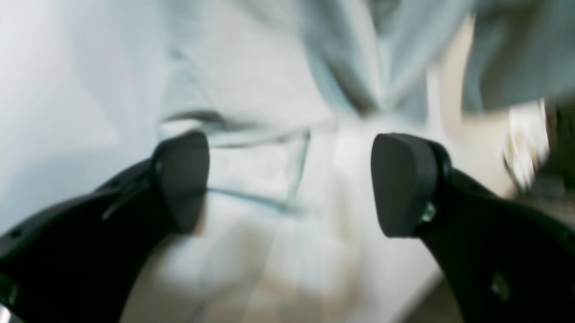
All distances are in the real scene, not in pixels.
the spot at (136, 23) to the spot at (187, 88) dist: 3 centimeters
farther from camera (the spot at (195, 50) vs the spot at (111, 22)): the spot at (195, 50)
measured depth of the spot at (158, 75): 10 centimeters
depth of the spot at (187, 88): 11 centimeters
